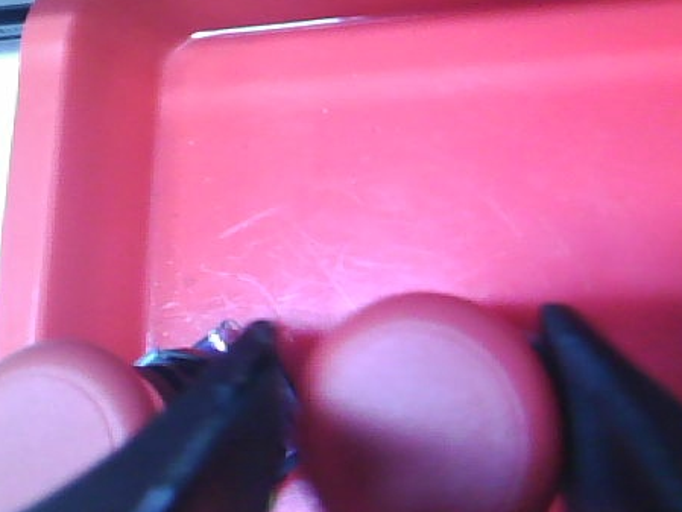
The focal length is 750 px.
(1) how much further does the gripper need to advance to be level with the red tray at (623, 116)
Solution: 0.087 meters in the pointing direction.
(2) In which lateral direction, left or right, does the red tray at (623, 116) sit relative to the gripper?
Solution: Confirmed: right.
